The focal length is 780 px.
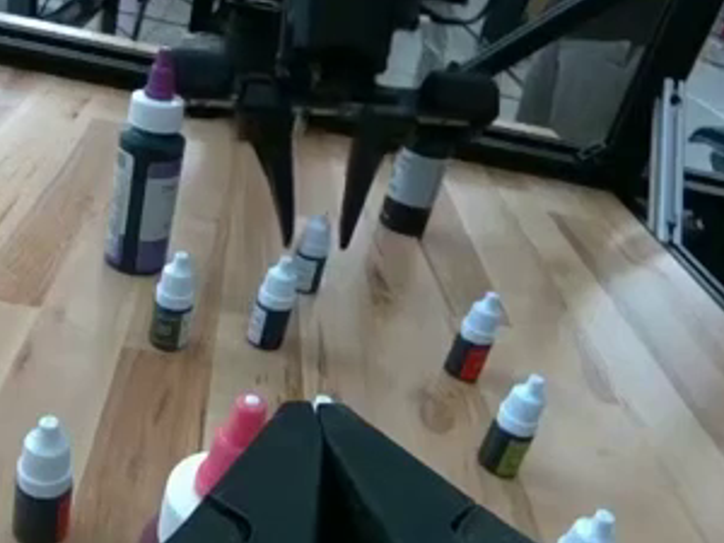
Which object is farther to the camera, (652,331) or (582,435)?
(652,331)

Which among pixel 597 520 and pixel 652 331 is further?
pixel 652 331

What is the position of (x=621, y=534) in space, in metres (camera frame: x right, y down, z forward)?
(0.108, 0.111, 0.340)

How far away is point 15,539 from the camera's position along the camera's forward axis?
24.4cm

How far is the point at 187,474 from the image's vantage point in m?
0.166

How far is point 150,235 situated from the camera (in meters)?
0.412

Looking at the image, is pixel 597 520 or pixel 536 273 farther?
pixel 536 273

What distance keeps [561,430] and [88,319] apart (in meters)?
0.239

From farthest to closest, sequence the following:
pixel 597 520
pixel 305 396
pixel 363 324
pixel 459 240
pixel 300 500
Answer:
pixel 459 240 → pixel 363 324 → pixel 305 396 → pixel 597 520 → pixel 300 500

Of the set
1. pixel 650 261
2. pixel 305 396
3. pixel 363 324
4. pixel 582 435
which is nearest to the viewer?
pixel 305 396

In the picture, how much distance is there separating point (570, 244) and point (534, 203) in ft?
0.262

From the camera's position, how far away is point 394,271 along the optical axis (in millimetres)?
508

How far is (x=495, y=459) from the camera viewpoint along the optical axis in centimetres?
35.0

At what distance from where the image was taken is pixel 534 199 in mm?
712

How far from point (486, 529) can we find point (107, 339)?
31.8cm

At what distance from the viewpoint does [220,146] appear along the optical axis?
63.4 centimetres

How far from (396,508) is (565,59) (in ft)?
2.546

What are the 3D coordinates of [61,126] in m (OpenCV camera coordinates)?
(-0.231, -0.112, 0.582)

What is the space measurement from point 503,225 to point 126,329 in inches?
13.72

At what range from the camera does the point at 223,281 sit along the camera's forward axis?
0.436 metres

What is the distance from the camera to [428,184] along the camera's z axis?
551 millimetres

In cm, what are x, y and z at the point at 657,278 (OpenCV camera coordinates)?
(21.6, 0.6, 61.2)

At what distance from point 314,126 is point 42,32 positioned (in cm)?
27.3
